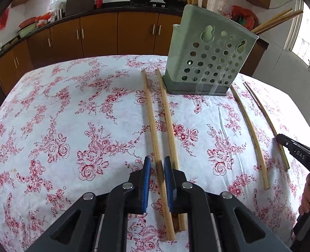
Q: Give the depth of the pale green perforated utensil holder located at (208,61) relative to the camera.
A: 0.159 metres.
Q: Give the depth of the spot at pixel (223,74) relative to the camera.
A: 0.181 metres.
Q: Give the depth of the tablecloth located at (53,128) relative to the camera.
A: 0.132 metres.
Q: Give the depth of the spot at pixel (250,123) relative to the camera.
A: 0.180 metres.
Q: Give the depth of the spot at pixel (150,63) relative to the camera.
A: 0.255 metres.
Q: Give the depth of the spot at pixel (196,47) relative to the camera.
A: 0.139 metres.
